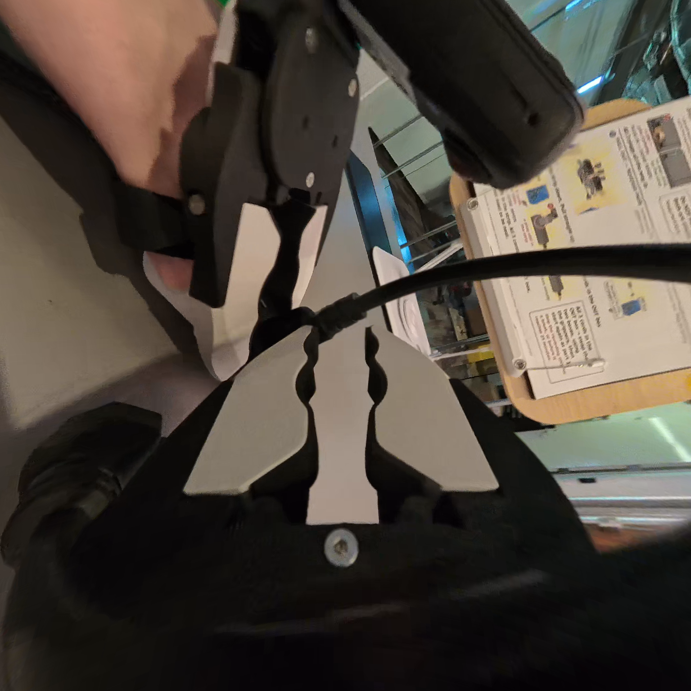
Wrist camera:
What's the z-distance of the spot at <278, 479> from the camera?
67 millimeters
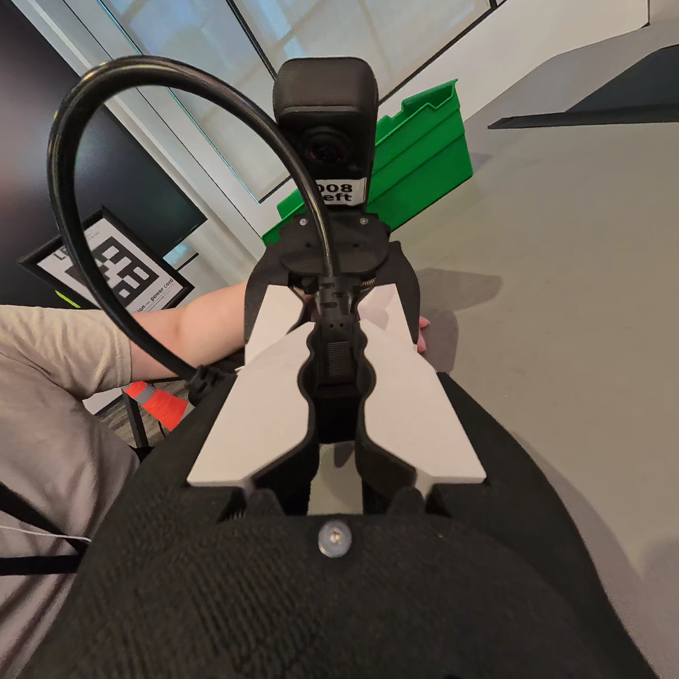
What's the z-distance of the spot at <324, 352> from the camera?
134 millimeters
